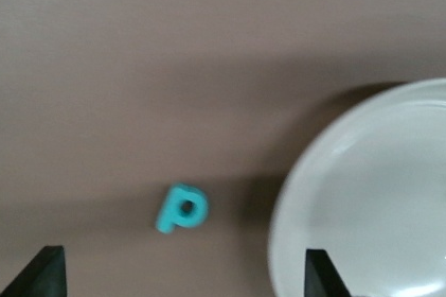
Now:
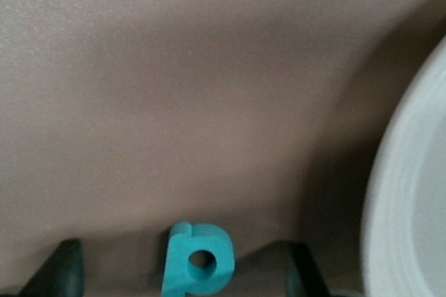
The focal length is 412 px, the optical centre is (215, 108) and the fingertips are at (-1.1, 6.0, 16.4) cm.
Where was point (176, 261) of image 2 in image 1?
[171, 203]
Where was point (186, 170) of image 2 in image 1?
[190, 152]
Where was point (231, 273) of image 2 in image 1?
[205, 218]
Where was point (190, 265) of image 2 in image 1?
[178, 207]
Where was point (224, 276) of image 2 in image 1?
[200, 218]
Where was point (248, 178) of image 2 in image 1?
[224, 165]
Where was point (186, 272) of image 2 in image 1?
[176, 211]
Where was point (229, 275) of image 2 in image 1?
[203, 219]
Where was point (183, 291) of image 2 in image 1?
[173, 222]
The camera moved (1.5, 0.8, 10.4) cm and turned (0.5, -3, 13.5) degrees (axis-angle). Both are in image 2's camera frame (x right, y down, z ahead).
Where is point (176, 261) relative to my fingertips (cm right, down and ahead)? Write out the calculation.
In image 1: (171, 203)
Lens distortion: small
Without the rotation = (171, 203) rotated by (-0.5, 3, -13.5) degrees = (216, 212)
Disparity in y = 212 - 261 = -49 px
Pixels from centre = 212 - 108 = 104 px
Depth = (focal length * move down - pixels from centre * move ahead) / disparity = (412 * 0.8 - 104 * 10.4) / (-49) = (329.6 - 1081.6) / (-49) = -752 / (-49) = 15.3 cm
Right of the camera = (x - centre x) * depth / focal length = (176 - 215) * 15.3 / 412 = -1.4 cm
Down from the camera = (y - centre y) * depth / focal length = (261 - 108) * 15.3 / 412 = 5.7 cm
Offset = (right, down, depth) - fingertips = (-1.4, 5.7, 15.3) - (-1.1, 6.0, 16.4) = (-0.3, -0.3, -1.1) cm
Between the fingers? yes
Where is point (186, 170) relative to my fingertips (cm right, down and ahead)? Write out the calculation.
In image 1: (190, 152)
Lens distortion: small
Without the rotation = (190, 152) rotated by (-0.5, 3, -13.5) degrees = (223, 158)
Disparity in x = 223 - 186 = 37 px
Pixels from centre = 223 - 215 = 8 px
Depth = (focal length * move right - pixels from centre * move ahead) / disparity = (412 * 1.5 - 8 * 10.4) / 37 = (618 - 83.2) / 37 = 534.8 / 37 = 14.5 cm
Right of the camera = (x - centre x) * depth / focal length = (186 - 215) * 14.5 / 412 = -1.0 cm
Down from the camera = (y - centre y) * depth / focal length = (170 - 108) * 14.5 / 412 = 2.2 cm
Offset = (right, down, depth) - fingertips = (-1.0, 2.2, 14.5) - (-1.1, 6.0, 16.4) = (0.1, -3.8, -1.9) cm
Between the fingers? no
